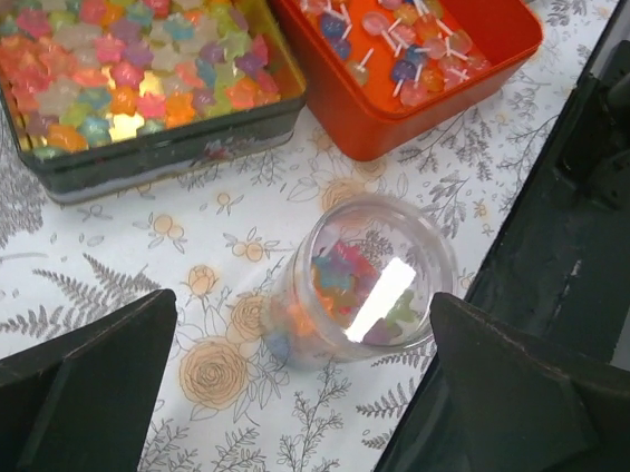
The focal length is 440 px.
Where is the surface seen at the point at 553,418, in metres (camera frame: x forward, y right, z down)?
(0.076, 0.042, 0.032)

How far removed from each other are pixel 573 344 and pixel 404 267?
22.5 centimetres

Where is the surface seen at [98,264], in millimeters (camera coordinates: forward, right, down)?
(259, -130, 17)

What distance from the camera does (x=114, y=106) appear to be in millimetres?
288

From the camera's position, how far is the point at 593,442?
0.065m

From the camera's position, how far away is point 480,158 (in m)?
0.364

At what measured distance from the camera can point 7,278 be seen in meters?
0.244

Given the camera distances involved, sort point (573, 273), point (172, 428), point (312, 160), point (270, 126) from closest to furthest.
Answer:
1. point (172, 428)
2. point (270, 126)
3. point (312, 160)
4. point (573, 273)

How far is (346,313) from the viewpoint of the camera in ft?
0.552

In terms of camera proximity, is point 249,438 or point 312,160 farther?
point 312,160

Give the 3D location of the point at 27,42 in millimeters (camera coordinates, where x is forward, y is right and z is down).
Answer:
(282, -188, -126)

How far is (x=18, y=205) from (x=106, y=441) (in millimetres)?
218

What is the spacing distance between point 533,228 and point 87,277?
0.330 metres

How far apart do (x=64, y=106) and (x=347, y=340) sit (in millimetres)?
237

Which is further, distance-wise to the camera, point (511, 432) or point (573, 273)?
point (573, 273)

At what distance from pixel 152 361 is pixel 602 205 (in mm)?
399

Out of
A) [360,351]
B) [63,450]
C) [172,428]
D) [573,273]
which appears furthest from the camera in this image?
[573,273]

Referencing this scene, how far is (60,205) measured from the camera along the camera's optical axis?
0.871 feet

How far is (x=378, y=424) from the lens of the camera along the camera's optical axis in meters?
0.270

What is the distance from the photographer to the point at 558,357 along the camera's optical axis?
0.089 metres

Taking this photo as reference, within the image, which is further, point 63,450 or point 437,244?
point 437,244

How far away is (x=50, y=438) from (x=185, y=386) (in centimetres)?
18.2

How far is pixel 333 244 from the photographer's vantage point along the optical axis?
0.174 meters
